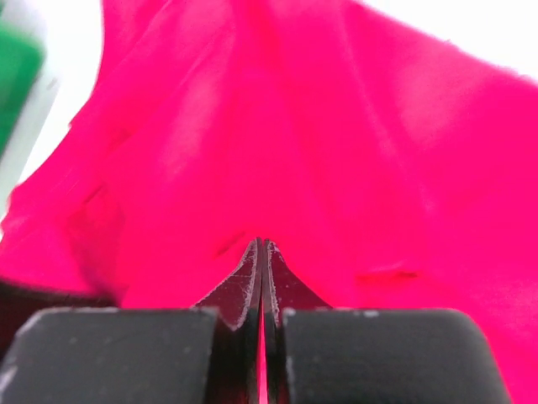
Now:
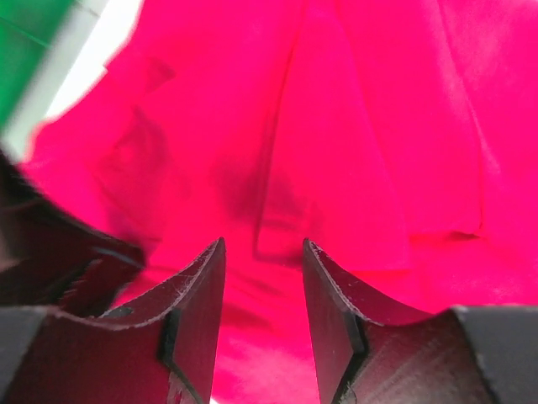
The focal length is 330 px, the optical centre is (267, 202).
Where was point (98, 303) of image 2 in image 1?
hidden
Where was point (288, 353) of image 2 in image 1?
hidden
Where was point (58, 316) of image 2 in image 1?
on the gripper
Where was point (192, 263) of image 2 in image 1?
on the gripper
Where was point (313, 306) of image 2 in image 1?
on the gripper
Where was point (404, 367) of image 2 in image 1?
on the gripper
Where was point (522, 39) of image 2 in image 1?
[449, 83]
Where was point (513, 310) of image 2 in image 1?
on the gripper
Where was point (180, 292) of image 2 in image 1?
on the gripper
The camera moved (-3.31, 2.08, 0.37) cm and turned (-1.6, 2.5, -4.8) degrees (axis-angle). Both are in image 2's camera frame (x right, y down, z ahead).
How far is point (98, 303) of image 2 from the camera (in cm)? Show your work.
In image 1: hidden, so can't triangulate
Depth ~ 15.0 cm
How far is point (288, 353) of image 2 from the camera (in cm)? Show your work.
In image 1: hidden, so can't triangulate
Depth ~ 16.7 cm
